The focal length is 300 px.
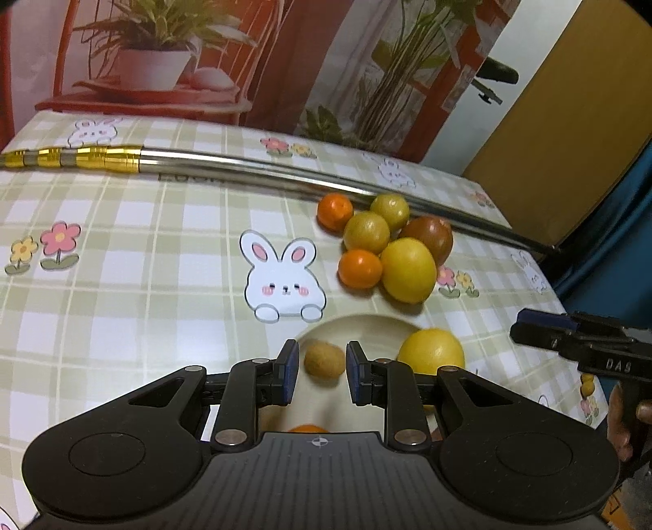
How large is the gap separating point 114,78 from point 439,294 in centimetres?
63.0

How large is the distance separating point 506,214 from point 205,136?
669mm

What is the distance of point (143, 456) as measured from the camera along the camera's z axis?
47mm

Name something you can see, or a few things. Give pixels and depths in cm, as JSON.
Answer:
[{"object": "plate", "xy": [362, 325], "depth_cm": 23.1}, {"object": "small brown fruit", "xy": [324, 361], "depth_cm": 20.2}, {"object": "big yellow citrus", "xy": [432, 351], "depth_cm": 19.9}]

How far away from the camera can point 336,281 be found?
278mm

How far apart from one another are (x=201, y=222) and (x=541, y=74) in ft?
2.419

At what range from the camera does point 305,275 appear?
26.9cm

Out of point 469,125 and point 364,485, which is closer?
point 364,485

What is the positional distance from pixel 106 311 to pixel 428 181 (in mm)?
520

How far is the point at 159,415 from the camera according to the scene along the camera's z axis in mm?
63

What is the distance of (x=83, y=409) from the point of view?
13.3 cm

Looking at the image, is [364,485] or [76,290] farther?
[76,290]

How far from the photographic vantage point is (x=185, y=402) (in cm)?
7.3

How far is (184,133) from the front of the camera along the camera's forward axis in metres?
0.336

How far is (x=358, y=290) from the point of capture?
0.282 metres

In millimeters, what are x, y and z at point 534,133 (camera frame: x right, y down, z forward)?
(482, -322, 510)

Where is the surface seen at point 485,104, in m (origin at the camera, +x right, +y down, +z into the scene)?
(0.624, -0.651, 0.902)

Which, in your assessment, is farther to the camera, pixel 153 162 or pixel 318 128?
pixel 318 128
